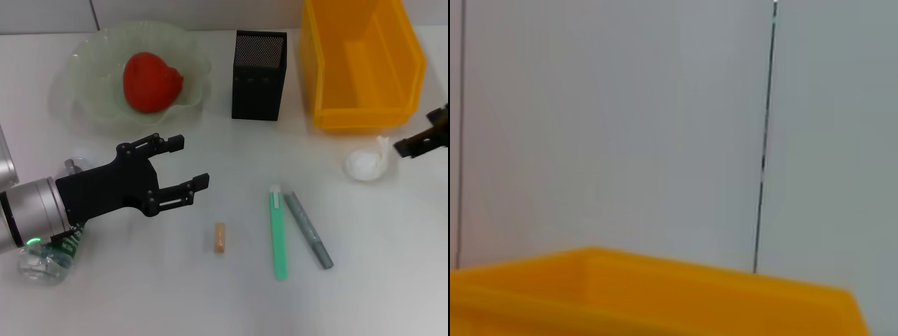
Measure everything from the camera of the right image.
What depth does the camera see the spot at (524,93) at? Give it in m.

The depth is 0.588 m.

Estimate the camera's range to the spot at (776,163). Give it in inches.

Roughly 34.8 in.

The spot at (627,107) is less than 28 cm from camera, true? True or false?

False

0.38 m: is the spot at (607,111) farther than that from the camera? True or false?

True

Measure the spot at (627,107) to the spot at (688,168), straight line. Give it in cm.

roughly 10.7 cm

